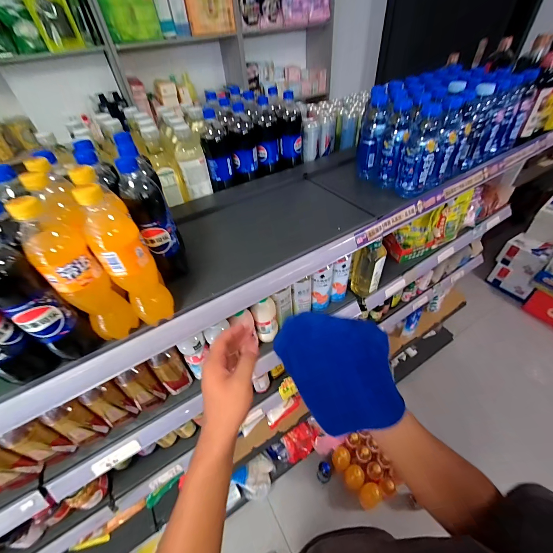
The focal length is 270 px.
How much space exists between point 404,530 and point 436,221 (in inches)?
47.72

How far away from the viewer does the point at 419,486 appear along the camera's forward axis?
374mm

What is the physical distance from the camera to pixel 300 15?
65.02 inches

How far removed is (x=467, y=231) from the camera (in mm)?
992

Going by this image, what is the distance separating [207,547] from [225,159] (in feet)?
2.573

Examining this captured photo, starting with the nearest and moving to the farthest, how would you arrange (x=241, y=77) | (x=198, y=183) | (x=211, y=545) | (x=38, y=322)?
(x=211, y=545) → (x=38, y=322) → (x=198, y=183) → (x=241, y=77)

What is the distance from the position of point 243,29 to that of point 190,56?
1.150 ft

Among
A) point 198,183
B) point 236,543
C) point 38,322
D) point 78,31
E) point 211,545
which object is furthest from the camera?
point 78,31

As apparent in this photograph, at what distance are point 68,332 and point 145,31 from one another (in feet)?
5.538

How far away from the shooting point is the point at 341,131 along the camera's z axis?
975 mm

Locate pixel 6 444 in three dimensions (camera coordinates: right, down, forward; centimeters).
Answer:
(-49.7, 31.0, 49.6)

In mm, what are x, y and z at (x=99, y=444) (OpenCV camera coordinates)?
(-400, 380, 608)

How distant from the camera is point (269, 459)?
1.194m

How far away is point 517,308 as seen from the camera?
1884 mm

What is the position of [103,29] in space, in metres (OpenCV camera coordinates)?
(-0.831, -1.187, 1.291)

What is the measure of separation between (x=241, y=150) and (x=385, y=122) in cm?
38.2

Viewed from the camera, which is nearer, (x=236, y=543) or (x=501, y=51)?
(x=501, y=51)

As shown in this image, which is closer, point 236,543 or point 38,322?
point 38,322

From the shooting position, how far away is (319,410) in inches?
15.73

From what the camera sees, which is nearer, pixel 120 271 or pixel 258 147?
pixel 120 271

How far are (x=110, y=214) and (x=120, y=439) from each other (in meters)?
0.543

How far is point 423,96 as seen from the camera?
25.86 inches

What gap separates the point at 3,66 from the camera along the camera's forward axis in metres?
1.238
